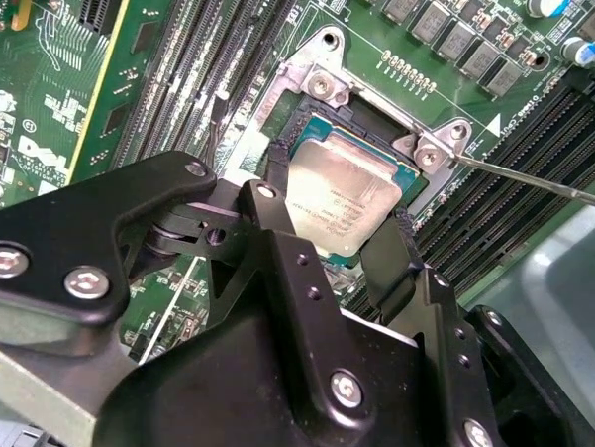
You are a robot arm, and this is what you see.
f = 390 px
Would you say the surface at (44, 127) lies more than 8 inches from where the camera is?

no

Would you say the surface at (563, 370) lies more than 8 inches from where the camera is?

no

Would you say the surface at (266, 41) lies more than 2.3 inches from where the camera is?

yes

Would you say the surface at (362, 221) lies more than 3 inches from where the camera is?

yes

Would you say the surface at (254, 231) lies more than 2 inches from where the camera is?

yes

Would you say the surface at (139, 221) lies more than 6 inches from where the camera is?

no

